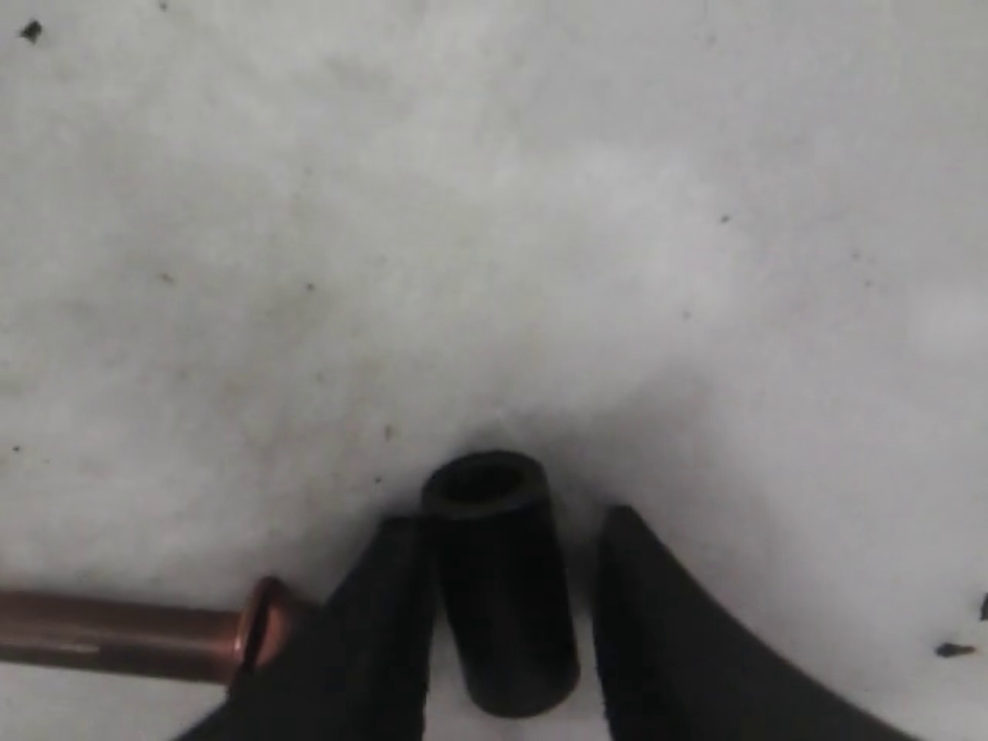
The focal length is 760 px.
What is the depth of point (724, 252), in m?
0.10
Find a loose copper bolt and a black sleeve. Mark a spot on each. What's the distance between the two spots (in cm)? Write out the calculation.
Loose copper bolt: at (125, 636), depth ≈ 10.4 cm
Black sleeve: at (497, 578), depth ≈ 9.7 cm
Offset across the image ≈ 5.2 cm
Depth offset = 10.4 − 9.7 = 0.7 cm
Distance = √(offset across the image² + depth offset²) = √(5.2² + 0.7²) = 5.2 cm
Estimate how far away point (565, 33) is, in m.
0.09
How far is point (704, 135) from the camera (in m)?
0.09
